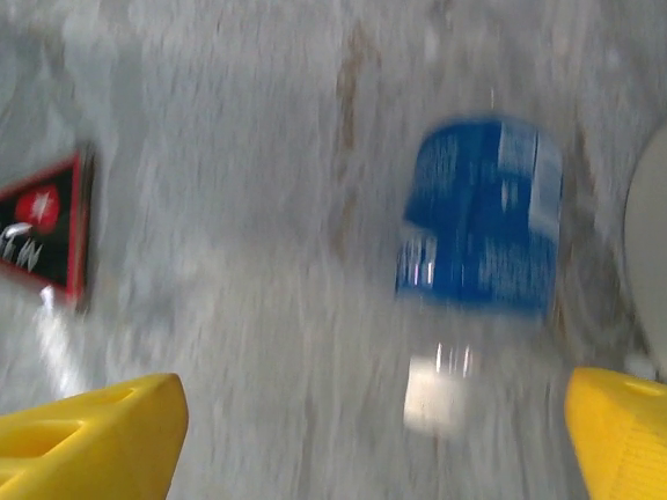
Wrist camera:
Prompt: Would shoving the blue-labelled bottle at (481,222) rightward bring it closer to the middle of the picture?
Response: No.

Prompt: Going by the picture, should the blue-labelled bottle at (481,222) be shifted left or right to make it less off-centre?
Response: Left.

